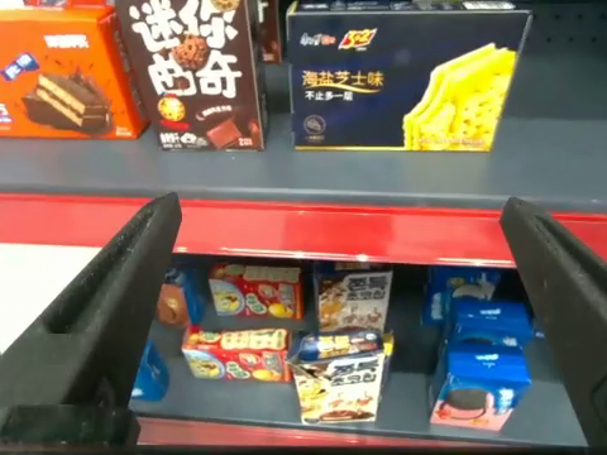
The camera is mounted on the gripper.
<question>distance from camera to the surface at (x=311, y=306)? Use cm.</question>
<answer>Somewhere near 65.4cm.</answer>
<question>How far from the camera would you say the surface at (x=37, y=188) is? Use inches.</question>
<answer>Its depth is about 12.6in.</answer>
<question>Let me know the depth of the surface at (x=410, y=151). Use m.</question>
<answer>0.340m, roughly.</answer>
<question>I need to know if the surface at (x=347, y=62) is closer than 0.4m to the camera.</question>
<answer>Yes.</answer>
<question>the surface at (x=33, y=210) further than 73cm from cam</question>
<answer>No.</answer>
